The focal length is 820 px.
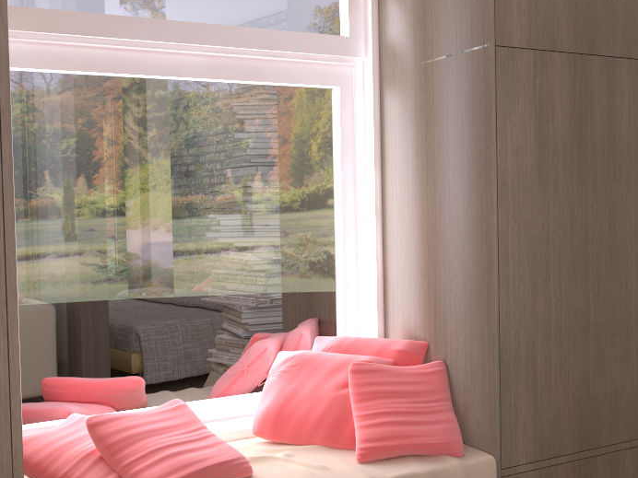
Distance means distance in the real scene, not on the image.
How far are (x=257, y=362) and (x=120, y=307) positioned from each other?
0.55m

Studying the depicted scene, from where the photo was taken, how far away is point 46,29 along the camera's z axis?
248cm

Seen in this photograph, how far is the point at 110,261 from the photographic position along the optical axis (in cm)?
267

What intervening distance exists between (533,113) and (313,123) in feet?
2.70

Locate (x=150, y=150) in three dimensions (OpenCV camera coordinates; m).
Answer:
(-0.57, -0.30, 2.73)

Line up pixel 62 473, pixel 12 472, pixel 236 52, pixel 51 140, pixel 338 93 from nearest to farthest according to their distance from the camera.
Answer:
pixel 12 472 < pixel 62 473 < pixel 51 140 < pixel 236 52 < pixel 338 93

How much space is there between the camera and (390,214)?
9.87ft

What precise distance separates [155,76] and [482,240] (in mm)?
1207

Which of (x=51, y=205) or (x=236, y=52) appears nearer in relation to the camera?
(x=51, y=205)

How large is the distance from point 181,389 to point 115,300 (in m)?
0.39

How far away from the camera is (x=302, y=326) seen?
120 inches

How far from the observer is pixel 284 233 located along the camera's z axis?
2.99m

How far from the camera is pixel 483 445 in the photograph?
2607 millimetres

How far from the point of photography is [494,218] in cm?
254

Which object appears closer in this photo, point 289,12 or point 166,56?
point 166,56

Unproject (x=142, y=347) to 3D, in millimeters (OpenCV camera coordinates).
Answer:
(-594, 366, 2732)

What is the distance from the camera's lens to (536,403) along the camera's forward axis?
2642 millimetres

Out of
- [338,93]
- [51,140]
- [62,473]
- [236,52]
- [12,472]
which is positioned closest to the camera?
[12,472]

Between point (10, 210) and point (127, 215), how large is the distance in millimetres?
867

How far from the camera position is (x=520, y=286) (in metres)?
2.60

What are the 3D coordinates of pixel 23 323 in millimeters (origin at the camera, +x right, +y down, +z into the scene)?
(-928, 266, 2542)

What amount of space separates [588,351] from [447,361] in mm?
470

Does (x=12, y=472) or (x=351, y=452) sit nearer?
(x=12, y=472)
